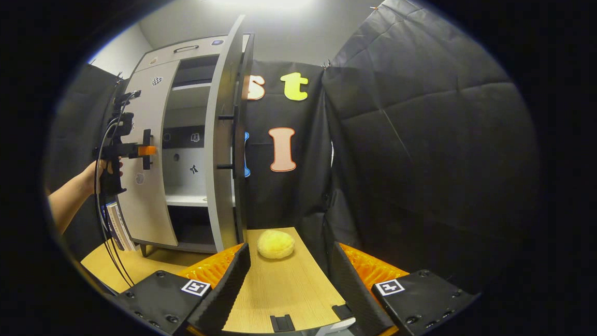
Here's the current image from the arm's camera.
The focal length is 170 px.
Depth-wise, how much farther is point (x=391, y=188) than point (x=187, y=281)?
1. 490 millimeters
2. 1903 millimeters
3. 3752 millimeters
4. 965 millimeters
1. 490 millimeters
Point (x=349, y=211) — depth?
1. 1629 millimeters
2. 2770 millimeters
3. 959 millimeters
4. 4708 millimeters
3. 959 millimeters
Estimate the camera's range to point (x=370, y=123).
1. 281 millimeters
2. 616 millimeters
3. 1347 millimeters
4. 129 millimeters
2. 616 millimeters
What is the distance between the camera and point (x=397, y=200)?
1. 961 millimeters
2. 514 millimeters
2. 514 millimeters
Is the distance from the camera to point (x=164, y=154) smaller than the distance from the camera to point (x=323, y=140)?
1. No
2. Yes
2. Yes
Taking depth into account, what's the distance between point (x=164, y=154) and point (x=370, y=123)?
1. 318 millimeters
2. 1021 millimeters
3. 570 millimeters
2. 1021 millimeters
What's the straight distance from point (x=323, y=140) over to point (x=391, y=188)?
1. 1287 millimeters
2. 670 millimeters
2. 670 millimeters
